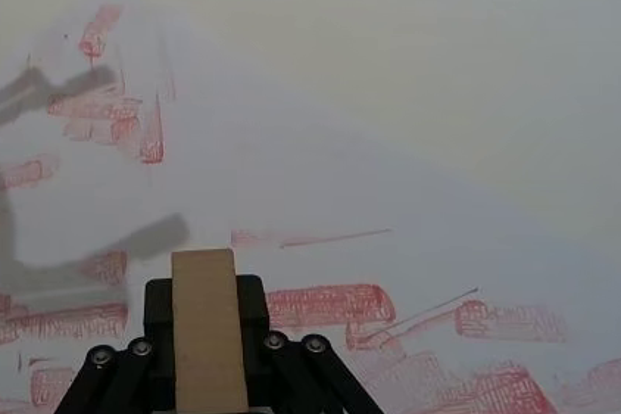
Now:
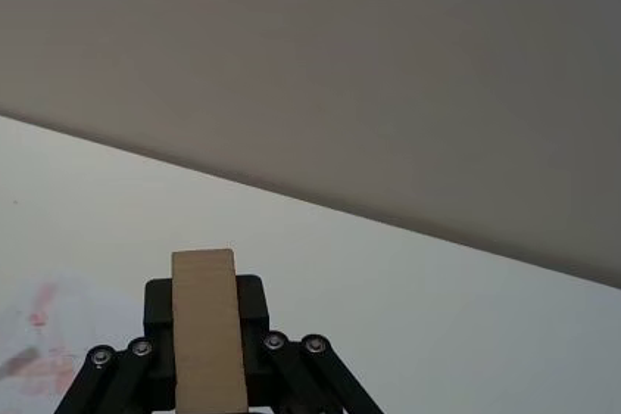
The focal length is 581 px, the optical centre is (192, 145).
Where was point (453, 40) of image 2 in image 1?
out of view
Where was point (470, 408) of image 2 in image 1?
out of view
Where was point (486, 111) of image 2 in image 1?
out of view
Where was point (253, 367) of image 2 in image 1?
on the gripper
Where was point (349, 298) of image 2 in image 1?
[573, 79]
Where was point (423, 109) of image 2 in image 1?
out of view
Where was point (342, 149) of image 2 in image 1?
out of view
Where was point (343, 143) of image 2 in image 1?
out of view
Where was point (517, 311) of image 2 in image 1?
out of view
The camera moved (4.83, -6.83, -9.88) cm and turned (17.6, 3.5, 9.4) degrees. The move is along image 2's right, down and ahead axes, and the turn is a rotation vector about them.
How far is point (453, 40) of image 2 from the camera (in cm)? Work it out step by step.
In image 1: out of view, so can't triangulate
Estimated depth ≈ 32.8 cm
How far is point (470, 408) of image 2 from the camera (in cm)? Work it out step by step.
In image 1: out of view, so can't triangulate
Estimated depth ≈ 29.1 cm
